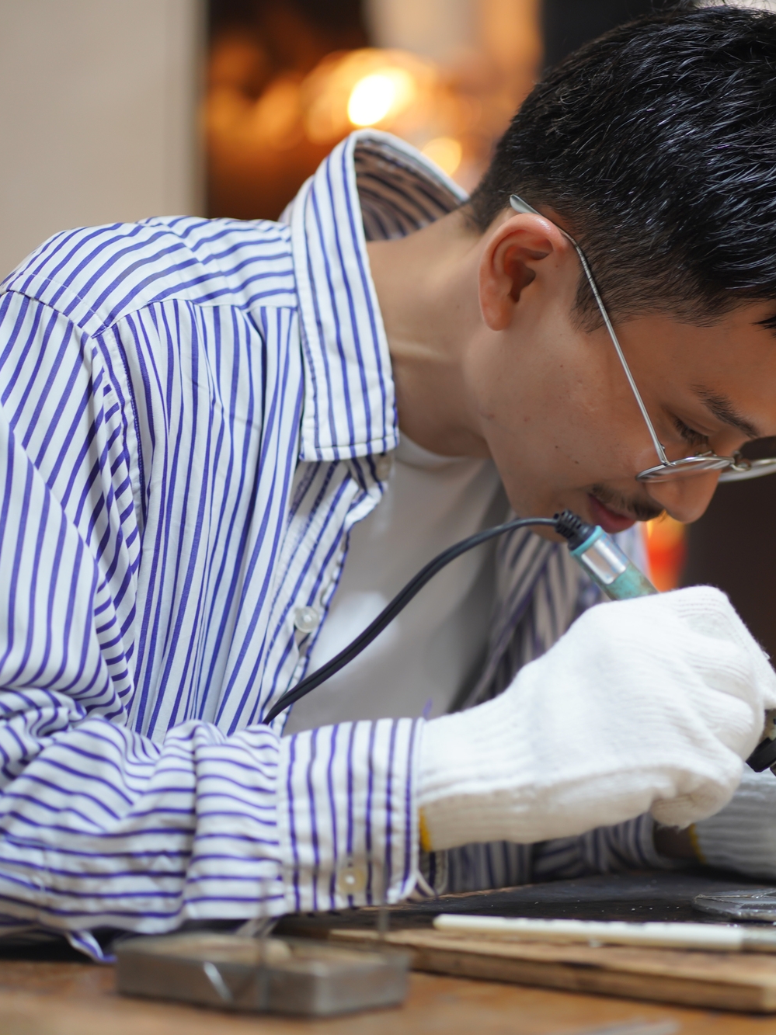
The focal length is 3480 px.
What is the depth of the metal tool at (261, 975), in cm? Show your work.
Edges: (117, 960), (406, 986)
Real span across the view ≈ 11.0 cm
Span in the image = sqrt((406 - 117)^2 + (986 - 960)^2) = 290 px
Depth = focal length * real span / span in the image = 3480 * 11.0 / 290 = 132.0 cm
